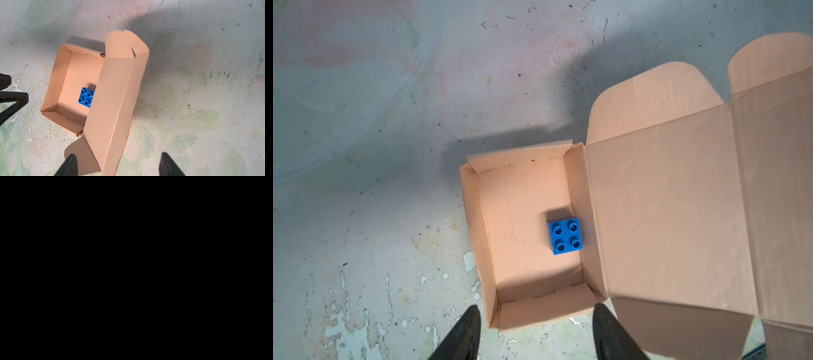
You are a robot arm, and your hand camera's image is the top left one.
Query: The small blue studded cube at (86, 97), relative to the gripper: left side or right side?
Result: Easy: left.
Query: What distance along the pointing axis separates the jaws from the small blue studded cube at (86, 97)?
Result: Looks like 0.197 m.
